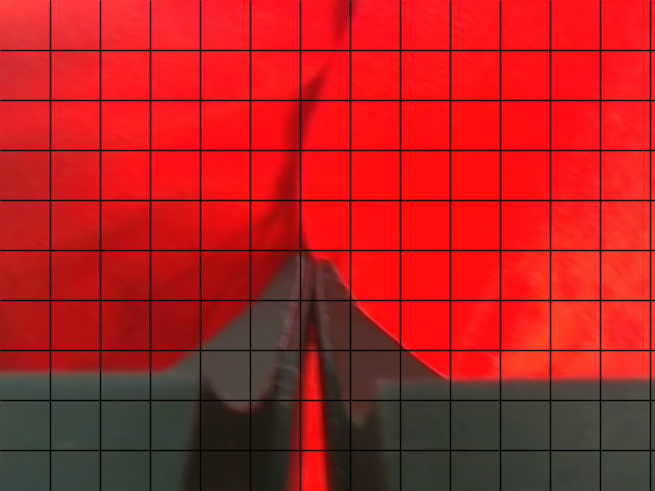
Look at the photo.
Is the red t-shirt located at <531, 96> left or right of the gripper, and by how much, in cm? 6.0 right
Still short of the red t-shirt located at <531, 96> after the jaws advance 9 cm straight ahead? no
